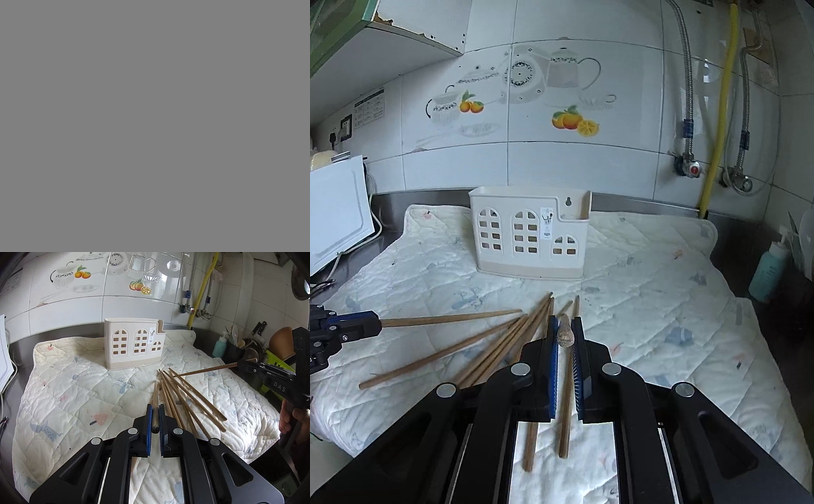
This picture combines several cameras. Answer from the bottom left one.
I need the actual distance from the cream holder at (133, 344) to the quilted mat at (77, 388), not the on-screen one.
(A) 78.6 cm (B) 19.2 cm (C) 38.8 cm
(B)
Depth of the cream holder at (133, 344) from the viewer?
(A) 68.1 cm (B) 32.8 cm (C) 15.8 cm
(B)
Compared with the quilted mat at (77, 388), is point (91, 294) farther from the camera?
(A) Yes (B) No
(A)
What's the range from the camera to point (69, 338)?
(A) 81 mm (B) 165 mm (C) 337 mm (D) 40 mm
(C)
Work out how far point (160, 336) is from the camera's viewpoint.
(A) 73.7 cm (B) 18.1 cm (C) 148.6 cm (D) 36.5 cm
(D)
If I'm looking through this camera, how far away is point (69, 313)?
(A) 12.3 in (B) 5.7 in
(A)
